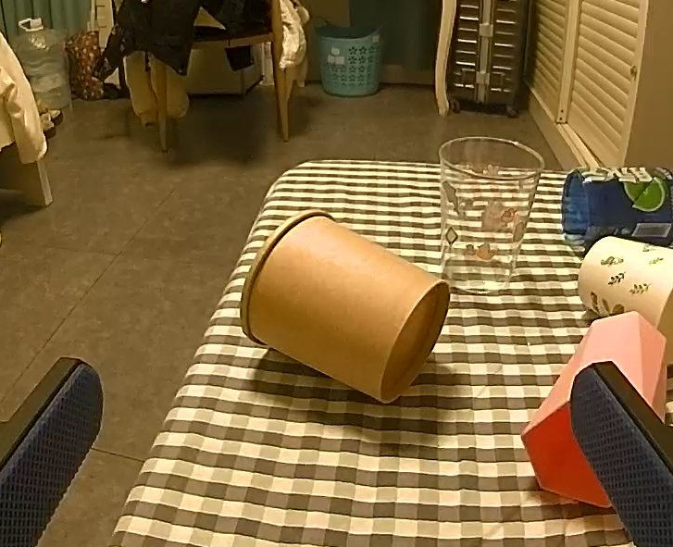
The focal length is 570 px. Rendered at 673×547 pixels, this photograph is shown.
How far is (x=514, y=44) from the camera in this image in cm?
210.8

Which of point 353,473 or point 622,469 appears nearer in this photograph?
point 622,469

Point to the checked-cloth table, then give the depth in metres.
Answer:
[356, 540], 0.231 metres

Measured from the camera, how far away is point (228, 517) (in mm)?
240

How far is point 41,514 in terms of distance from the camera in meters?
0.082

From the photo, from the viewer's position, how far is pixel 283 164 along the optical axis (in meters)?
1.847

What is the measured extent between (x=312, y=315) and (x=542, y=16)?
2.277 metres

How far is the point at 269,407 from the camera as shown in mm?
301

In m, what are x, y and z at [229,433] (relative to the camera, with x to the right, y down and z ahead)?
(-0.055, 0.083, 0.283)

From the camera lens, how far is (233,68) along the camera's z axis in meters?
2.274

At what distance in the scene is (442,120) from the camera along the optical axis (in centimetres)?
223.0

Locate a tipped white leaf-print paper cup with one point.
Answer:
[649,296]

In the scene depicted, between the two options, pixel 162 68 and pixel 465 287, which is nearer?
pixel 465 287

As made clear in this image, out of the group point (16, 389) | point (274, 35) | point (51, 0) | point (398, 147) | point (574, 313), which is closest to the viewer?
point (574, 313)

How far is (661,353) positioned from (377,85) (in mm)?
2426

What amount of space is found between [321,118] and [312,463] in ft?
6.844

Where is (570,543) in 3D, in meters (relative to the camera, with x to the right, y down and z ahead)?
(0.104, 0.124, 0.221)

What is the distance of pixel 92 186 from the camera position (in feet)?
5.612

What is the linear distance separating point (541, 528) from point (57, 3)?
11.189 ft
